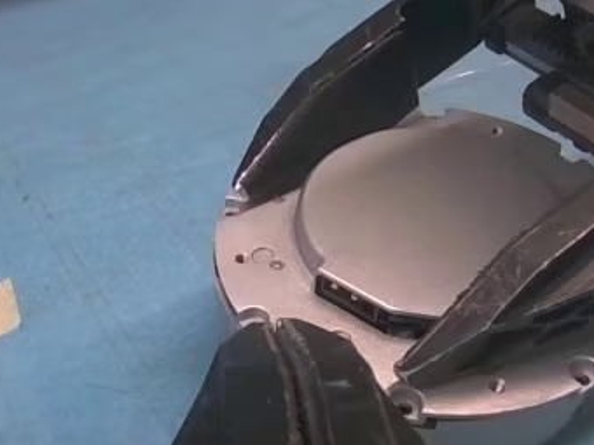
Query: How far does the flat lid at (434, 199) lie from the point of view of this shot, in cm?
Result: 15.7 cm from the camera.
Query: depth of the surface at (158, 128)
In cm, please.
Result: Roughly 28.6 cm from the viewpoint.
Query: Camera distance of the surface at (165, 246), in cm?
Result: Its depth is about 22.5 cm.
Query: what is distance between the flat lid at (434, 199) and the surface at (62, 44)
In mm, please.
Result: 275 mm or so.
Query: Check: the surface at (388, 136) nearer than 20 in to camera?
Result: yes
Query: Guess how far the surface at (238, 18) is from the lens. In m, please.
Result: Looks like 0.371 m.
